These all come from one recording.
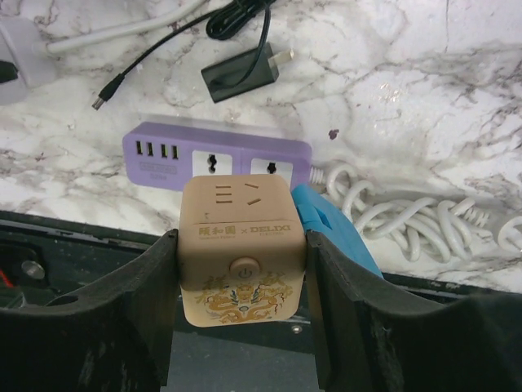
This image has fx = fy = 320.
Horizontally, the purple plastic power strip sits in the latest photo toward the left.
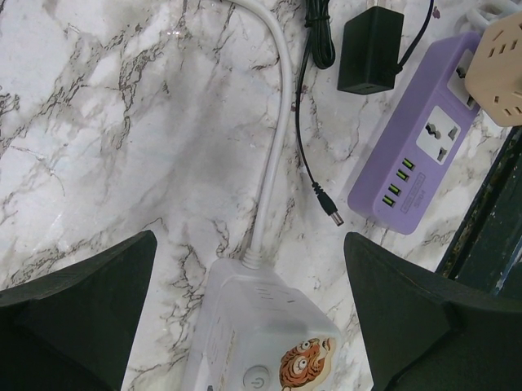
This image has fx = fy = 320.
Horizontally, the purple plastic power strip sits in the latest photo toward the right.
